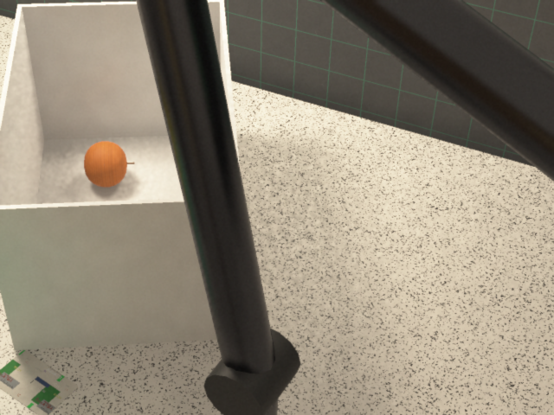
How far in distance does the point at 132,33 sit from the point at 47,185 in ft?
0.766

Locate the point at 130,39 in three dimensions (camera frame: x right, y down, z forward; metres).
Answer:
(-0.192, -0.220, 1.326)

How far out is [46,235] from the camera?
103.8 cm

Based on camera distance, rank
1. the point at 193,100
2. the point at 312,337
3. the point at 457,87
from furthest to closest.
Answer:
the point at 312,337 > the point at 193,100 > the point at 457,87

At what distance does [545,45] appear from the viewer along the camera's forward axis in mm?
1324

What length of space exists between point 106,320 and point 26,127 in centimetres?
29.4

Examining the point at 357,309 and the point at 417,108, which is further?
the point at 417,108

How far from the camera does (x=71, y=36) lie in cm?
131.5

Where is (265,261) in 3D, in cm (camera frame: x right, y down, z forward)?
(-1.5, 6.8, 126.9)

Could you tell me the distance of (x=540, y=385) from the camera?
114.0cm

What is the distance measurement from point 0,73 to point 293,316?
2.124 ft

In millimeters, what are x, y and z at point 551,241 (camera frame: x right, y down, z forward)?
(354, 44, 1308)

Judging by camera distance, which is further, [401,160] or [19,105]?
[401,160]

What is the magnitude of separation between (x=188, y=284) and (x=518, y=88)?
0.635 m

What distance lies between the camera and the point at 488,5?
1.321 m

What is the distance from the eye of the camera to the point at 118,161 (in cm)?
132.4

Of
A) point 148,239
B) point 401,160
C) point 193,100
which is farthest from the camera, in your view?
point 401,160

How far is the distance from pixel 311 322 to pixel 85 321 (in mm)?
263

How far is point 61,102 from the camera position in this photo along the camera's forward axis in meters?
1.385

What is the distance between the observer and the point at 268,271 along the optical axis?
1256 mm

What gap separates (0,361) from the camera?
1.144 meters

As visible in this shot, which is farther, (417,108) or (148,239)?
(417,108)

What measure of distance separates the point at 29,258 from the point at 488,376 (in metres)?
0.523
